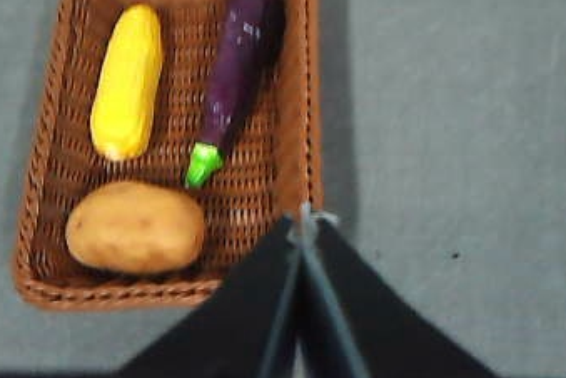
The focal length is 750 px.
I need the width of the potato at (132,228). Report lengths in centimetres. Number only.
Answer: 5.7
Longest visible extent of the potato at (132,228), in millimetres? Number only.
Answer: 85
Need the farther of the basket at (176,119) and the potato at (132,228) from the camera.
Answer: basket
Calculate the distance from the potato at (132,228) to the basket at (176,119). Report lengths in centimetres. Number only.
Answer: 11.9
